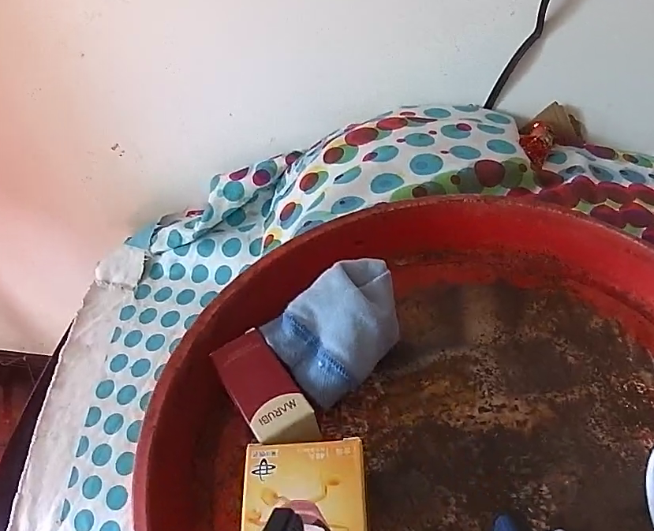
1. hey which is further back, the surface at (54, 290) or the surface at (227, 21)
The surface at (54, 290)
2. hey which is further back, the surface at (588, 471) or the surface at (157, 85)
The surface at (157, 85)
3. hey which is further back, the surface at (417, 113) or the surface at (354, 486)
The surface at (417, 113)
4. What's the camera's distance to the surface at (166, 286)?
22.3 inches
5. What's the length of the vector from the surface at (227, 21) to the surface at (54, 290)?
25.1 inches
